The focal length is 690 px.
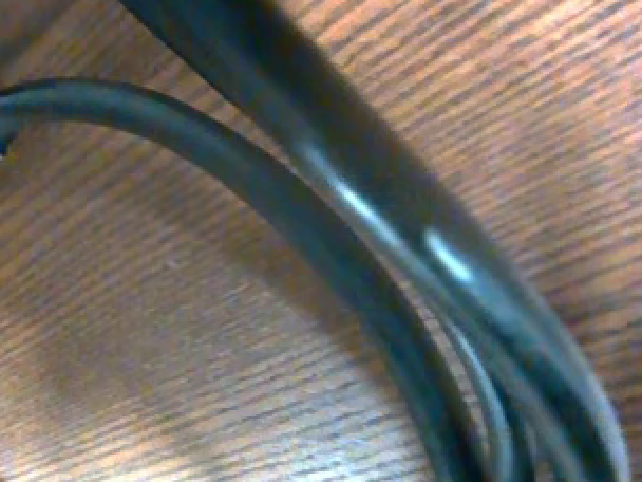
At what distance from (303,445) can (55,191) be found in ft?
0.201

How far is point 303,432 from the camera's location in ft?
0.375

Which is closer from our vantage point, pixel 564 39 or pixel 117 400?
pixel 564 39

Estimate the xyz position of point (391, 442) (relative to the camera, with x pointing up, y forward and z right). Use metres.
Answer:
(-0.032, 0.109, 0.011)

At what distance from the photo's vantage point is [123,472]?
0.442 ft

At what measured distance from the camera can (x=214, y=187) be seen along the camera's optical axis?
0.342 ft

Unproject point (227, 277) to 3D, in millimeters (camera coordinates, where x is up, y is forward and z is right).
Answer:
(-6, 109, -15)

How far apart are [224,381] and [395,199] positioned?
65mm

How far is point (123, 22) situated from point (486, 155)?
0.180 feet

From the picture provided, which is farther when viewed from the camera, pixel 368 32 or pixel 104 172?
pixel 104 172

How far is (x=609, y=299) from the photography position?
0.295 ft

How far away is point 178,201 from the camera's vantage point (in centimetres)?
10.7

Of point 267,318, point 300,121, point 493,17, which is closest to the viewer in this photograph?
point 300,121

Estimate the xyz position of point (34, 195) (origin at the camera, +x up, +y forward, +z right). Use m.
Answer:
(0.008, 0.117, -0.051)

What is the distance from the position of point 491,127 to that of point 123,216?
59 millimetres

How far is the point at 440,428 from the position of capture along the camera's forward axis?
81mm

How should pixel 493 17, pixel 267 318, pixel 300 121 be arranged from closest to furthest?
pixel 300 121 < pixel 493 17 < pixel 267 318

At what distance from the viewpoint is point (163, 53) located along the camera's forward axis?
0.099 m

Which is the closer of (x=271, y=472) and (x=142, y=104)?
(x=142, y=104)

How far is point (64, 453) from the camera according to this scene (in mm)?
140

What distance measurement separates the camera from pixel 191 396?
121 millimetres

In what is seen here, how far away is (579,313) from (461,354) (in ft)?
0.051

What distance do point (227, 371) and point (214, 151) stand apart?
1.81 inches
